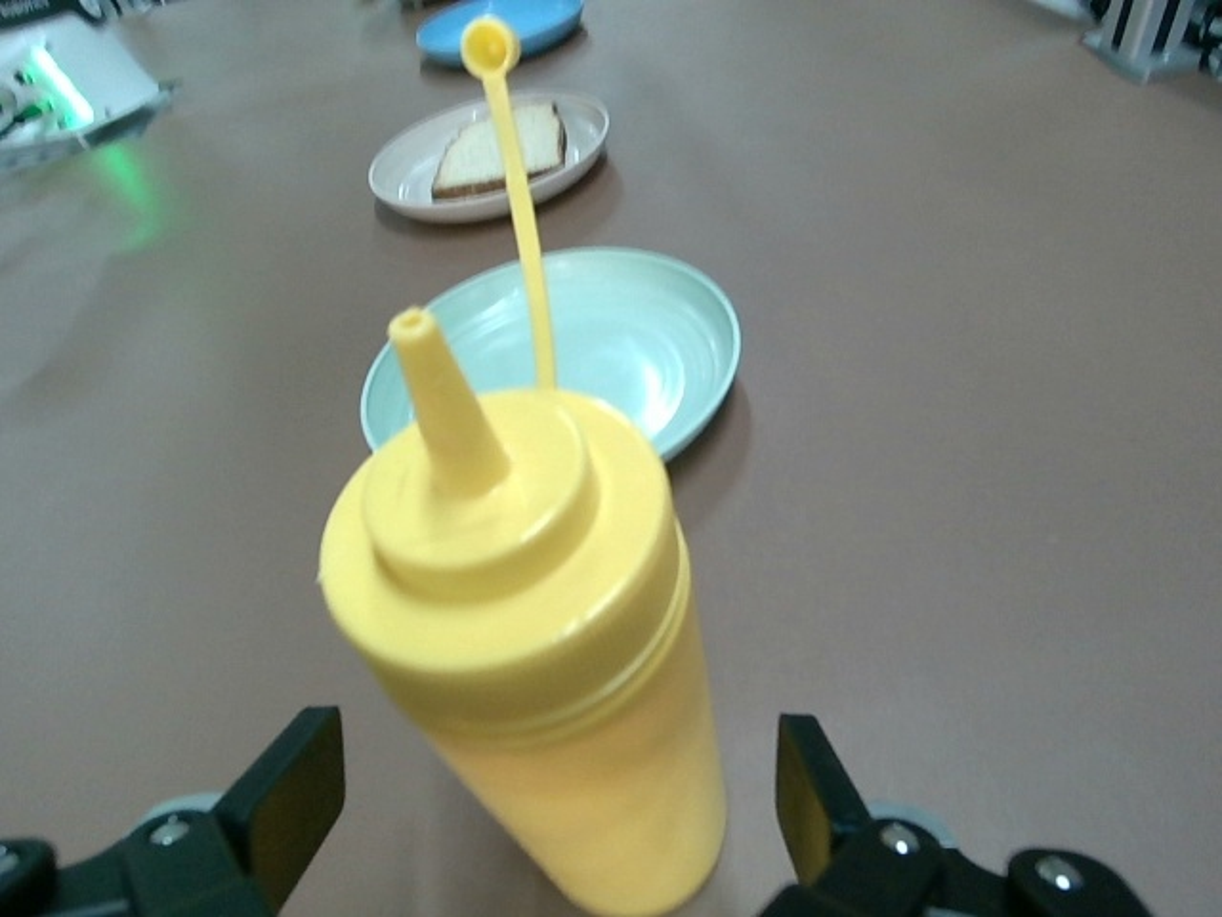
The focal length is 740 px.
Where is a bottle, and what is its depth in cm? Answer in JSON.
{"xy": [526, 660], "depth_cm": 10.8}
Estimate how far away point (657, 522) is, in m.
0.118
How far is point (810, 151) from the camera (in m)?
0.548
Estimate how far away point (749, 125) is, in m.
0.598
